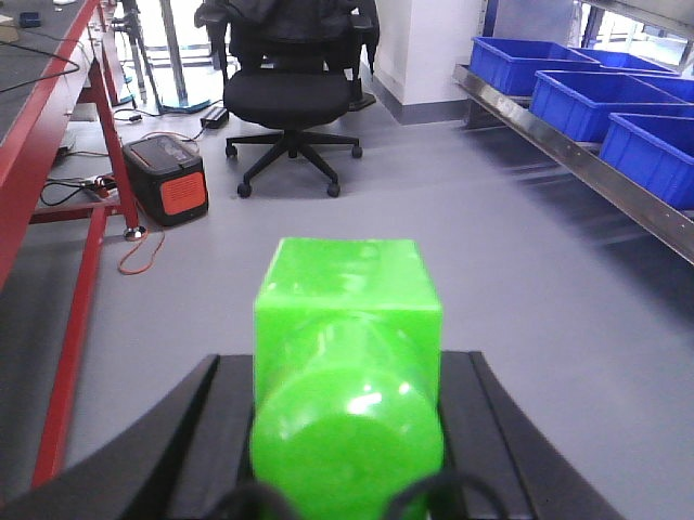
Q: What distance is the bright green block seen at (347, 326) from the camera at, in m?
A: 0.092 m
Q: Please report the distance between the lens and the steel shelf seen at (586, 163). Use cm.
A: 182.9 cm
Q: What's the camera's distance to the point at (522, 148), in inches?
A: 104.3 in
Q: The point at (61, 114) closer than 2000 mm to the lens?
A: Yes
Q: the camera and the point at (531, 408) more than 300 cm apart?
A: No
